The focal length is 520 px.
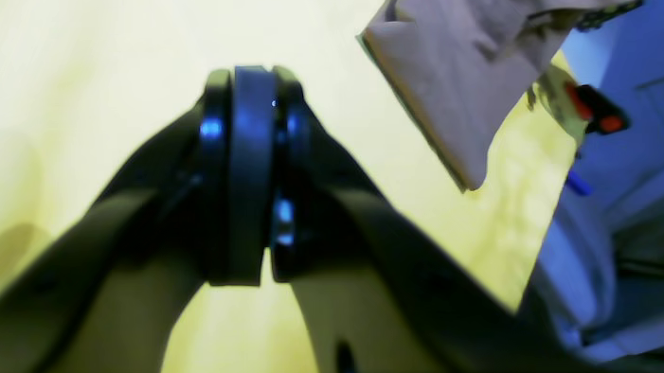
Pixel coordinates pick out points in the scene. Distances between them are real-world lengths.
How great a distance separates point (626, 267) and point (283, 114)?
171.9 cm

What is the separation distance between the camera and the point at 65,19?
20.0cm

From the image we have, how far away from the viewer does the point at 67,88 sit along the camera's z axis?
194 millimetres

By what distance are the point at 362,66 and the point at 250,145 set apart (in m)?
0.292

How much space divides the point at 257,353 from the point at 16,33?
0.556 feet

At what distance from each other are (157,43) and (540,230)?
16.55 inches

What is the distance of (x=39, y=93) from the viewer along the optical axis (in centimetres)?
18.5

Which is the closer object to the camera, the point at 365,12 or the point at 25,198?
the point at 25,198

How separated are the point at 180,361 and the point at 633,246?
1669 mm

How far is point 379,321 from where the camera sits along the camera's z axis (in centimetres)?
7.0

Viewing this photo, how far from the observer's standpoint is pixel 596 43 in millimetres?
1011

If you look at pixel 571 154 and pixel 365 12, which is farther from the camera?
pixel 571 154

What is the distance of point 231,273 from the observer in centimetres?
10.6

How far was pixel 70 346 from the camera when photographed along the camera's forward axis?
54 mm

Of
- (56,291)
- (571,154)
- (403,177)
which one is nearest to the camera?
(56,291)

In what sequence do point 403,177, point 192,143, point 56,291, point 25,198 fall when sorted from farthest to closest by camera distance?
point 403,177 > point 25,198 > point 192,143 > point 56,291

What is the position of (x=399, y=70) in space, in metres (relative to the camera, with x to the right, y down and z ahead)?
(0.049, -0.088, 0.395)

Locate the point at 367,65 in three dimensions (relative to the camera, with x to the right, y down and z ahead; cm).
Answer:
(2.4, -8.9, 37.9)

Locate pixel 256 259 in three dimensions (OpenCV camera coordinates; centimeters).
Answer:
(-1.6, 1.5, 10.5)

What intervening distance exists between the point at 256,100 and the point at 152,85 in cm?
14.9

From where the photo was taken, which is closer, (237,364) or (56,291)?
(56,291)

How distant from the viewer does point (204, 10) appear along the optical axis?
0.265m

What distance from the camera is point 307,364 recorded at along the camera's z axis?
0.253m
